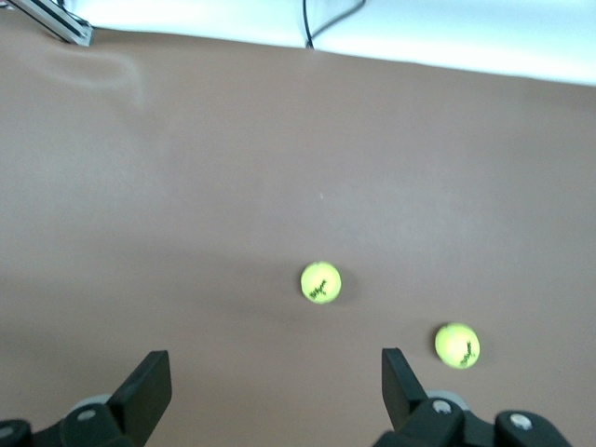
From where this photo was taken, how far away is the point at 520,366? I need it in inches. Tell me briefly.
The camera sees the point at 520,366 at a depth of 24.1 inches.
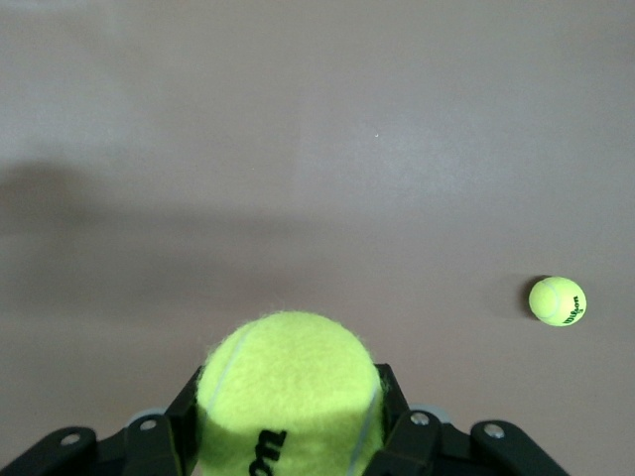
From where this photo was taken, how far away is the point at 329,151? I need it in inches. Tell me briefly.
The camera sees the point at 329,151 at a depth of 21.7 inches.
